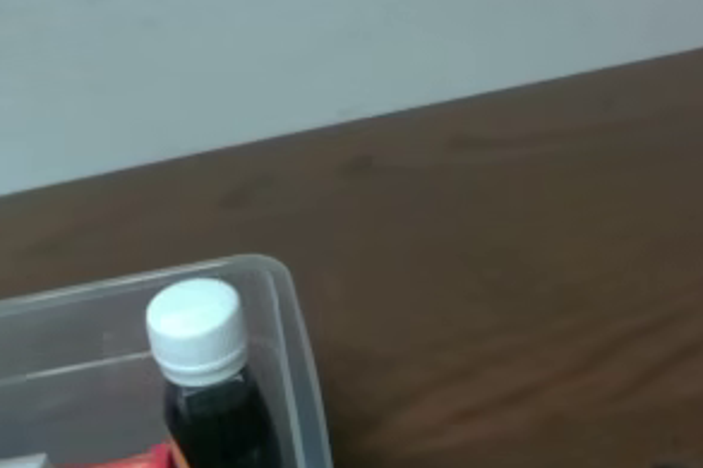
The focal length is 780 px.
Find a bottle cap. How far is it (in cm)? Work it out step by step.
Position in the image: (195, 322)
Endpoints: (187, 282), (207, 386)
Size in pixels = sqrt((207 - 187)^2 + (386 - 282)^2) = 106 px
Actual size ≈ 3.1 cm
Distance from the camera = focal length * actual size / size in pixels = 780 * 3.1 / 106 = 22.8 cm
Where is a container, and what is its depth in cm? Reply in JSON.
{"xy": [20, 375], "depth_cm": 28.9}
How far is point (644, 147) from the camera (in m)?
0.48
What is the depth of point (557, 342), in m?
0.35
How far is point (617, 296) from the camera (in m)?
0.37
